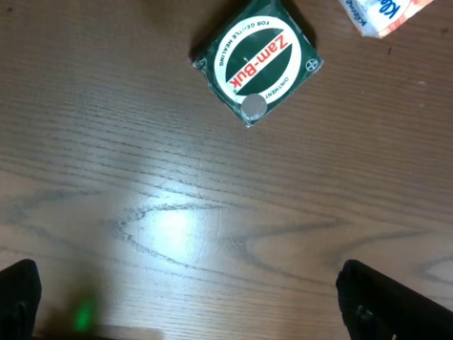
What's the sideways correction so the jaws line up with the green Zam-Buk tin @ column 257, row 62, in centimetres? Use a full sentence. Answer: To line the gripper up with the green Zam-Buk tin @ column 257, row 62, it needs to move 4.5 centimetres to the right.
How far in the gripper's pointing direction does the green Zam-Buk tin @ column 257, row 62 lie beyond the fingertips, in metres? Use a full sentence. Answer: The along-axis distance from the fingertips to the green Zam-Buk tin @ column 257, row 62 works out to 0.136 metres.
